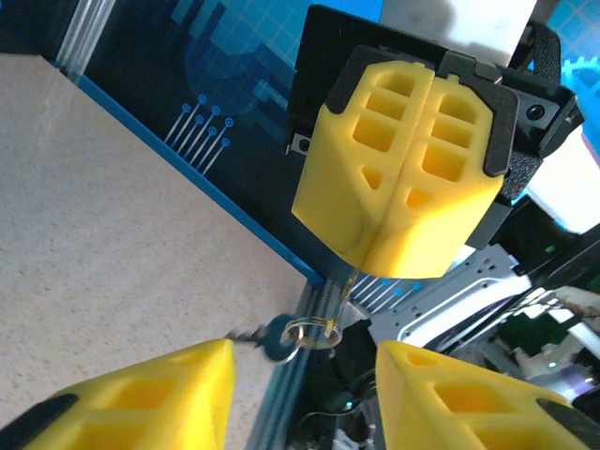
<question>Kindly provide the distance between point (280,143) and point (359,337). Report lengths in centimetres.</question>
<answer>~43.4 cm</answer>
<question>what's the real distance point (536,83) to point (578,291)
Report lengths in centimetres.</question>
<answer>~54.3 cm</answer>
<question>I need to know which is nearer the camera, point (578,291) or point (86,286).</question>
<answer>point (86,286)</answer>
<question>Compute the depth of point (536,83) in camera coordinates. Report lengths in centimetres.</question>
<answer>~13.5 cm</answer>
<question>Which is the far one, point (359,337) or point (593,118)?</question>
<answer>point (593,118)</answer>
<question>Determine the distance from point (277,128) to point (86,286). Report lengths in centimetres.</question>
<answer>~46.4 cm</answer>
